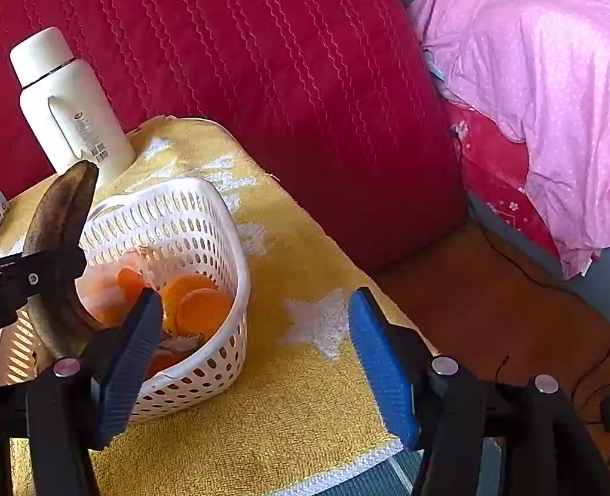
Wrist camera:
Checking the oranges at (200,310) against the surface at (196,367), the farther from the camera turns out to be the oranges at (200,310).
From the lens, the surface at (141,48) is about 74.7 cm away.
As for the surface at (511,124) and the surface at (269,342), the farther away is the surface at (511,124).
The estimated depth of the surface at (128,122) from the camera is 79.9 cm.
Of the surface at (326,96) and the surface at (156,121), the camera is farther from the surface at (326,96).
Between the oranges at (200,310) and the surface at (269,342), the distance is 4.8 cm.
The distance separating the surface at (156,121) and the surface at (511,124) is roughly 87.0 cm.
